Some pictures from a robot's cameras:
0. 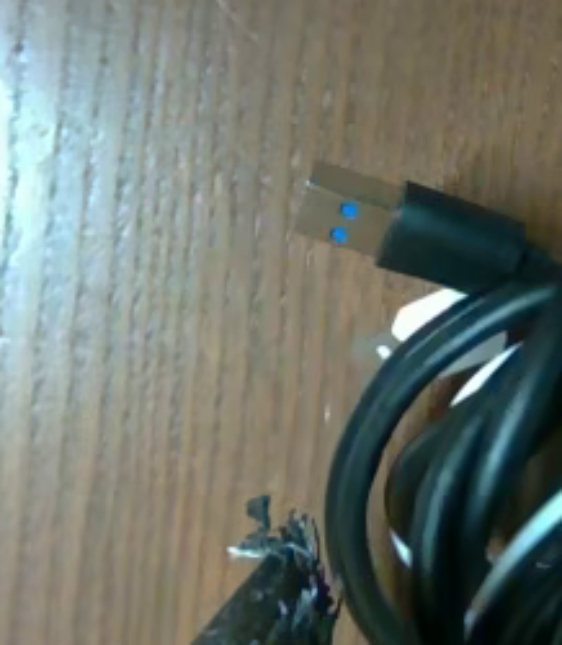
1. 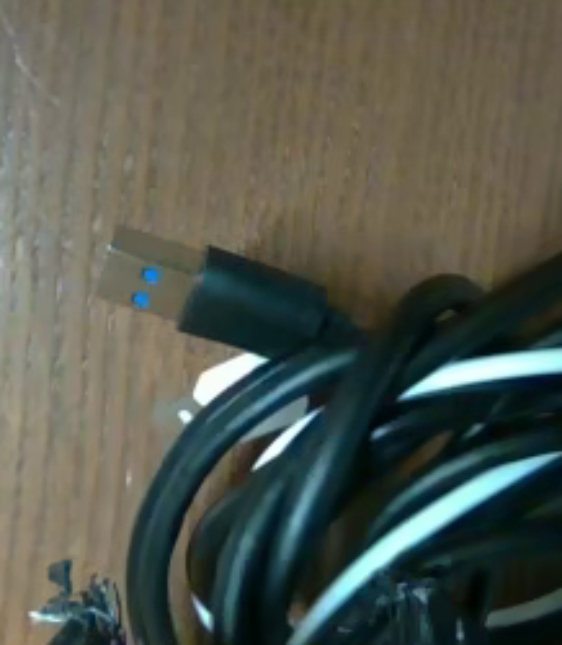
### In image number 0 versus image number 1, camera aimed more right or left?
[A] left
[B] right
[A] left

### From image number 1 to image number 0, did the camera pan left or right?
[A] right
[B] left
[B] left

